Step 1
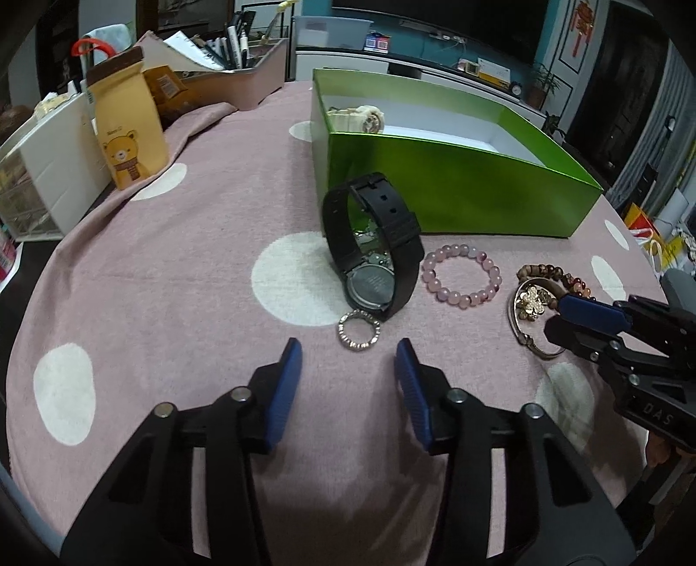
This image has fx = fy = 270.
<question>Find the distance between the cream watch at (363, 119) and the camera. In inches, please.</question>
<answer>9.2 in</answer>
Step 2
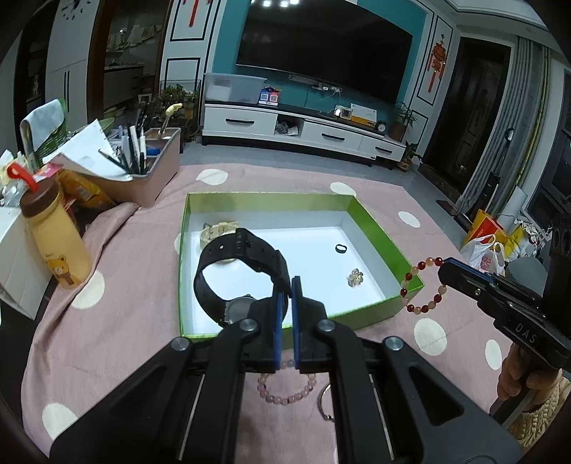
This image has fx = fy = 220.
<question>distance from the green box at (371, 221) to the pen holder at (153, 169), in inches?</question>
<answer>15.0 in</answer>
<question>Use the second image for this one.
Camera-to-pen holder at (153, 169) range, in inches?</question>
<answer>13.0 in</answer>
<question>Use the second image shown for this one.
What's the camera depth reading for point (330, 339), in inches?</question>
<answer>2.8 in</answer>
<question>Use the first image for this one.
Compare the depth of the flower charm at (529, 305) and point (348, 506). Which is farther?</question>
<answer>The flower charm at (529, 305)</answer>
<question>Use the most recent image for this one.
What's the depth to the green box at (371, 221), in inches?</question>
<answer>13.0 in</answer>
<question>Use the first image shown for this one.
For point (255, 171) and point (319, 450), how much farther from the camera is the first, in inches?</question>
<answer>4.5 in</answer>
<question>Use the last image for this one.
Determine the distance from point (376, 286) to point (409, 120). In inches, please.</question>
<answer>97.4 in</answer>
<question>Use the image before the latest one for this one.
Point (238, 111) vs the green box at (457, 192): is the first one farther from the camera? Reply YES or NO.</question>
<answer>YES</answer>
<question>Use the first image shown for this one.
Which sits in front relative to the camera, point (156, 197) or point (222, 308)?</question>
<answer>Point (222, 308)</answer>
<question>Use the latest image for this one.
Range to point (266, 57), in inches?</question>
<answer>58.6 in</answer>
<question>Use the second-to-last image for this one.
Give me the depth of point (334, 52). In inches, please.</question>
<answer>48.7 in</answer>
